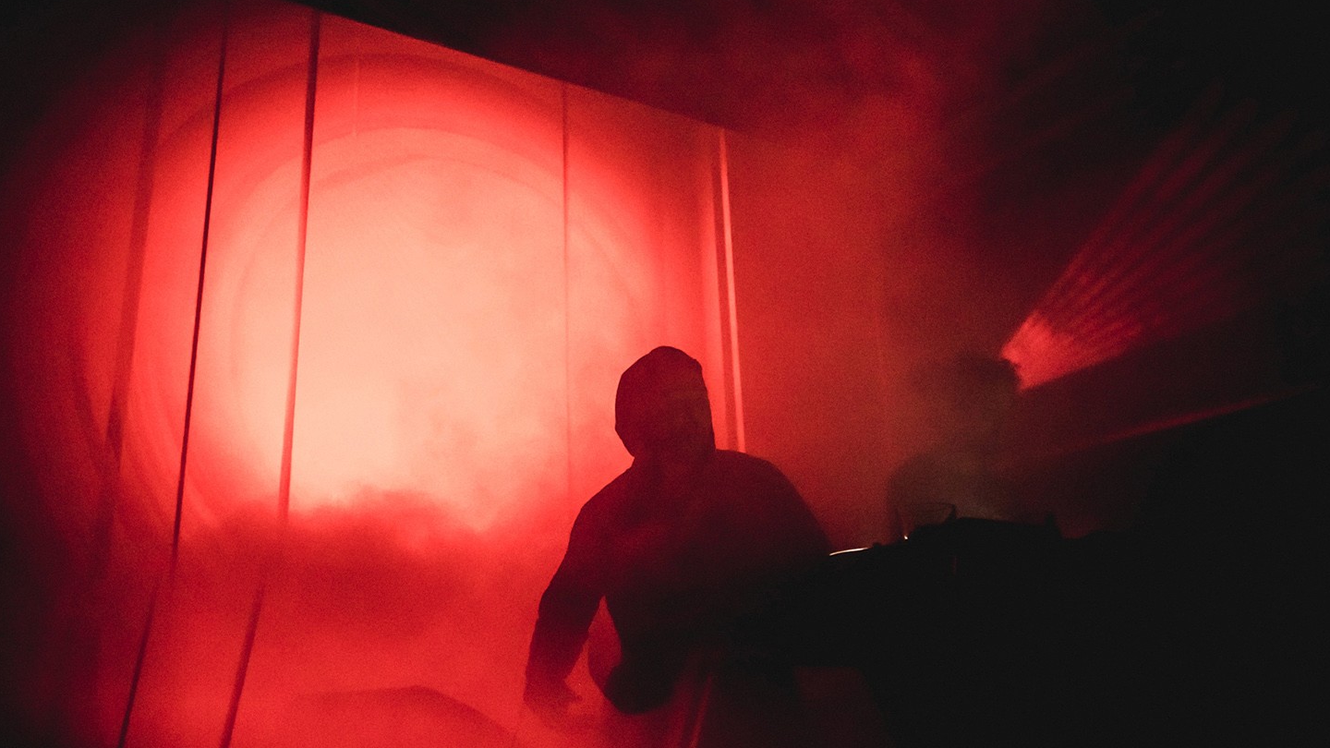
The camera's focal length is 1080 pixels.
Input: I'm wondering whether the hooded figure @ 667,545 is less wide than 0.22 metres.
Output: No.
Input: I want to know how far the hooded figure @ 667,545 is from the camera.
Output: Depth: 2404 millimetres.
